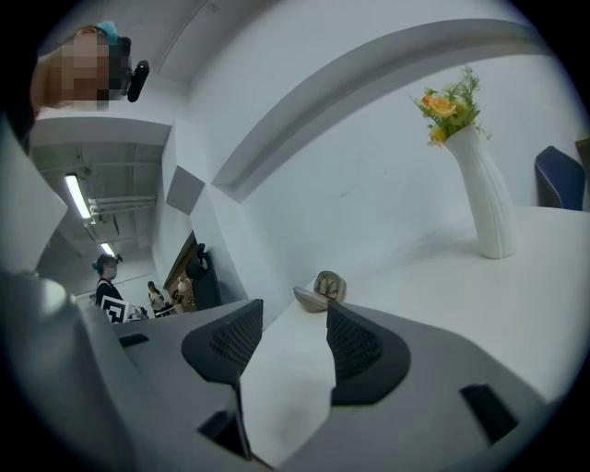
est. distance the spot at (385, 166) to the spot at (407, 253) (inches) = 13
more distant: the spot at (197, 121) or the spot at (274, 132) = spot at (197, 121)
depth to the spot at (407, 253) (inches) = 15
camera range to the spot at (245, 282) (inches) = 27
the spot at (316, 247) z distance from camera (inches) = 26
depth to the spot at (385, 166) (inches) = 18
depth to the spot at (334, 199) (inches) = 23
